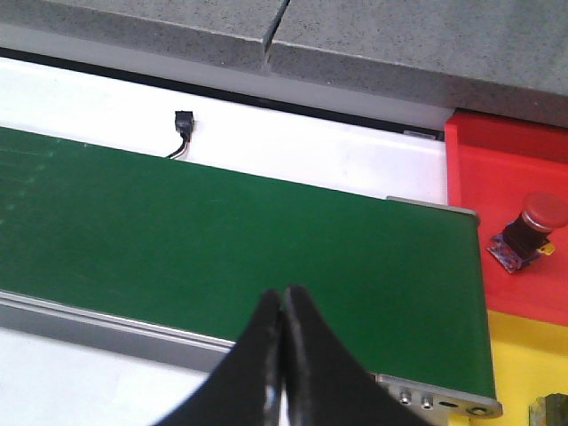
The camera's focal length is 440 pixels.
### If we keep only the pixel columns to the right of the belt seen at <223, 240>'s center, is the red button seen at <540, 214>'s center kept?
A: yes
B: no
A

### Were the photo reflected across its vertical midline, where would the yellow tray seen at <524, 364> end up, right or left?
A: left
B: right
A

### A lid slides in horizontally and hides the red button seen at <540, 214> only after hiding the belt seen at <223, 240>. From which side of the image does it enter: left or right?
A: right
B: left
B

